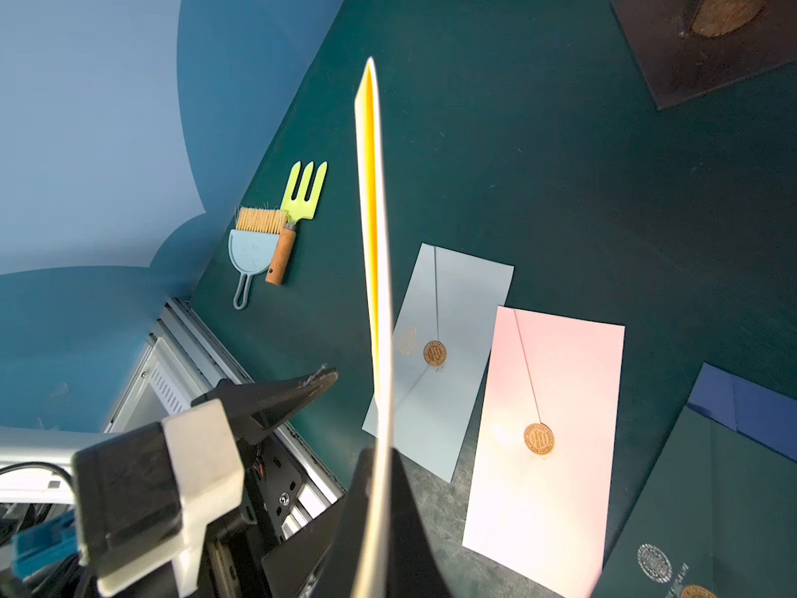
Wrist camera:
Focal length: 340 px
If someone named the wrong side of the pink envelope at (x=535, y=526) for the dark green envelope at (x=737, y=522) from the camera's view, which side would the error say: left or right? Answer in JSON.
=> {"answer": "left"}
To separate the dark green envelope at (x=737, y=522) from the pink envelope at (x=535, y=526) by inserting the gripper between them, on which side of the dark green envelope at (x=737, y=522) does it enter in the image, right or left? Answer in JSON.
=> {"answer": "left"}
